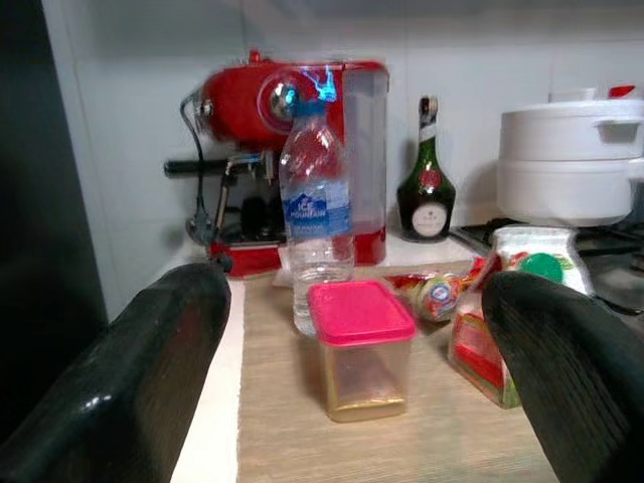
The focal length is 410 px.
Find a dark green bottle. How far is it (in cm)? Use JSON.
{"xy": [427, 179], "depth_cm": 66.7}
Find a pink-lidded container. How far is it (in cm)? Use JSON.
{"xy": [360, 348], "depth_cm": 25.4}
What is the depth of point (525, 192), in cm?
59.7
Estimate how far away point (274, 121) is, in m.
0.503
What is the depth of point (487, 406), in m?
0.281
